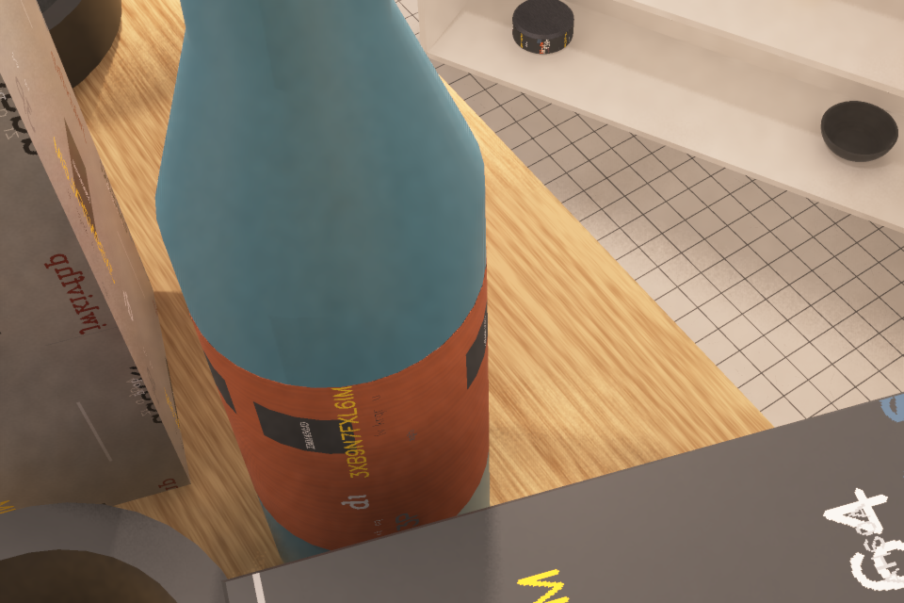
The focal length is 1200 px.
By my estimate, point (39, 573) is 28 cm from the camera.
The straight-line distance between point (545, 366) and point (298, 327) is 16 cm.
Out of point (130, 448) and point (17, 186), the one further from the camera is point (130, 448).
The depth of point (545, 366) is 36 cm.
The camera sees point (315, 428) at a depth of 23 cm.
